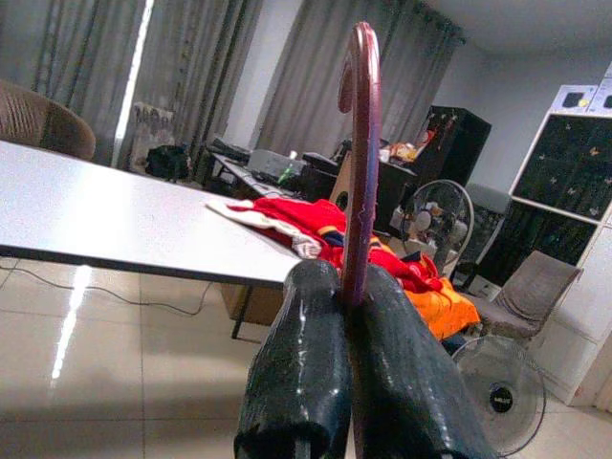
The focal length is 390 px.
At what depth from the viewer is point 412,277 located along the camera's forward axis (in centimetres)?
104.6

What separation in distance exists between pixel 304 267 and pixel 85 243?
2.250 feet

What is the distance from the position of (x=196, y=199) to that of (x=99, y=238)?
536mm

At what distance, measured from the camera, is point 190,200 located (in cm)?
117.8

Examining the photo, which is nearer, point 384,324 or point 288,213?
point 384,324

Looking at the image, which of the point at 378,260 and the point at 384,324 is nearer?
the point at 384,324

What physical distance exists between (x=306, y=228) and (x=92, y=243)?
632 mm

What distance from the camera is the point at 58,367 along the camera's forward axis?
4.035 feet

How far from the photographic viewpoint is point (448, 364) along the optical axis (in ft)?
0.202

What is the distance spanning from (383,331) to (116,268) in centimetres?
67.6

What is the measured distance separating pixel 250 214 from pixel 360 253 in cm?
108.7

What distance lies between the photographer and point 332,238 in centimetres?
113.1

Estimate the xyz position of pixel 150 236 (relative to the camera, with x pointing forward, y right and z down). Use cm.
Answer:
(79.0, -32.6, 1.4)

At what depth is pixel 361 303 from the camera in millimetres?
75

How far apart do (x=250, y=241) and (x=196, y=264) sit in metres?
0.280

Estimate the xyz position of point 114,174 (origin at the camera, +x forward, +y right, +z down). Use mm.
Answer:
(1132, -575, -164)

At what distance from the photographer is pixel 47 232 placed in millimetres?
641

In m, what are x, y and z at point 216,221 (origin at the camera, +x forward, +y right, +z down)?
(1.070, -0.257, -0.024)

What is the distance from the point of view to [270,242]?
3.515 ft

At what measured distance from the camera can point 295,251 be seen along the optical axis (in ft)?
3.504
